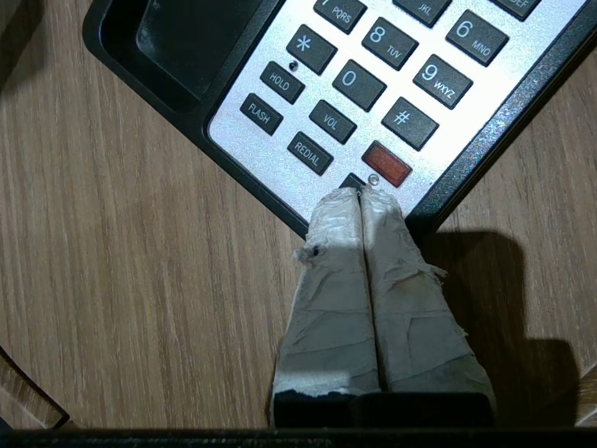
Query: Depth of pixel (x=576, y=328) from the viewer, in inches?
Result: 5.3
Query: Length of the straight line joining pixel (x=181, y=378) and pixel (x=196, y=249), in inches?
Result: 2.1
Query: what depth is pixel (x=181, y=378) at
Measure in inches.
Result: 6.8
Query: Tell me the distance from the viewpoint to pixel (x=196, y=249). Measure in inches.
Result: 6.8
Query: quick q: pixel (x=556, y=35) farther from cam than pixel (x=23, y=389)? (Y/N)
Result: N
